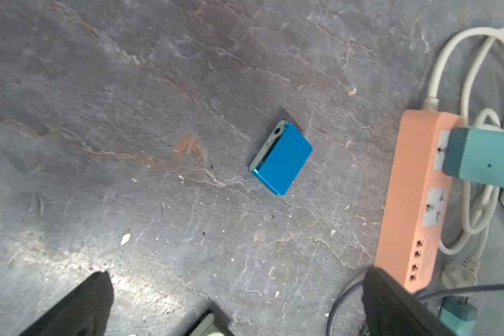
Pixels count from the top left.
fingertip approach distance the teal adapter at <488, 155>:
11.3 cm
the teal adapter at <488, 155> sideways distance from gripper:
Right: 20.3 cm
